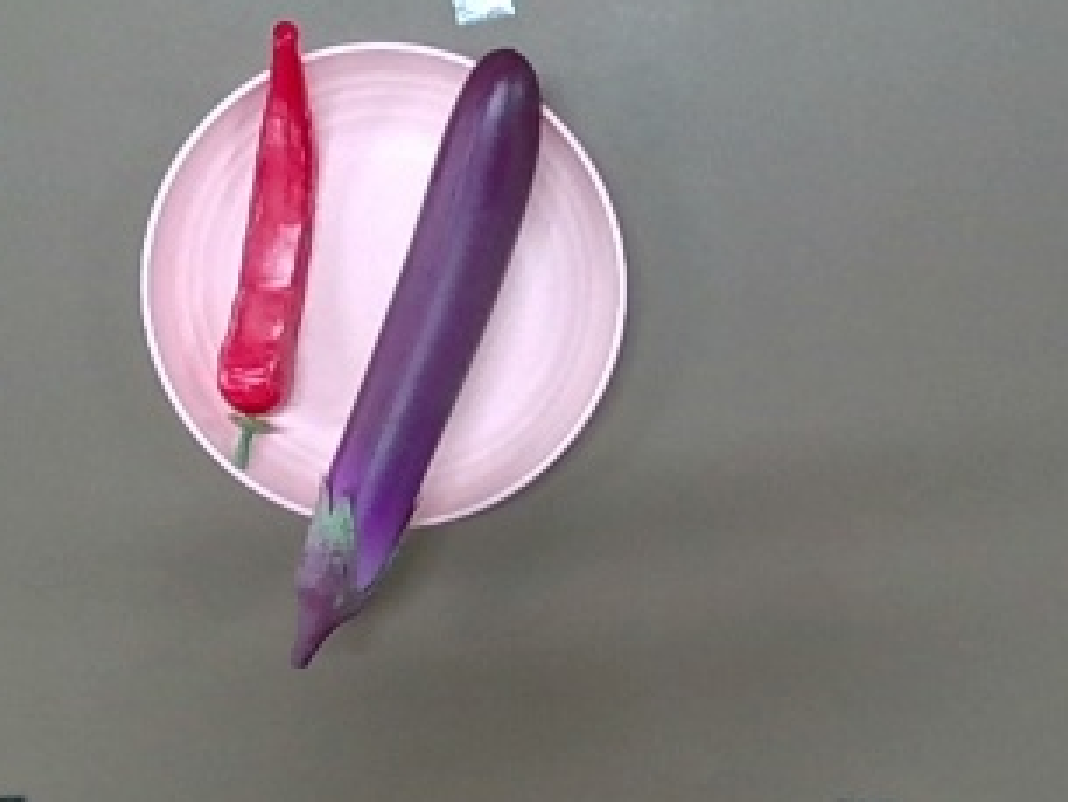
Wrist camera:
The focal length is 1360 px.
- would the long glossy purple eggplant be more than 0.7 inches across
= yes
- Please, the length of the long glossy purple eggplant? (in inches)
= 9.8
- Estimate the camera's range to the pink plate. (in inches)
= 22.0
